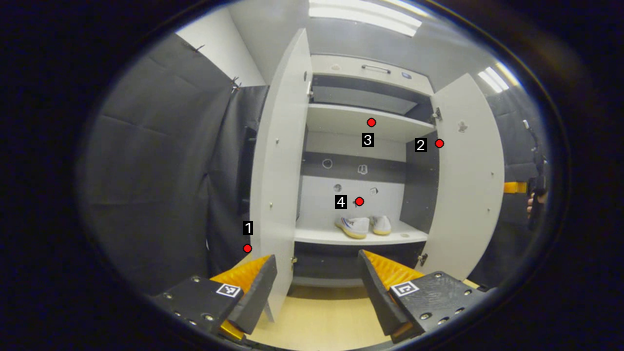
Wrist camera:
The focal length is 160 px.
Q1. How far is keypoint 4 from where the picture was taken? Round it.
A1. 73 cm

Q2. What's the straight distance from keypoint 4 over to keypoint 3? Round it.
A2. 42 cm

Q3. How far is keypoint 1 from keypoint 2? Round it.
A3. 129 cm

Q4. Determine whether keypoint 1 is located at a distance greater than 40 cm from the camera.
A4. yes

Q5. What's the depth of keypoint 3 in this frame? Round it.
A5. 53 cm

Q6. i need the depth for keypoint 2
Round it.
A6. 42 cm

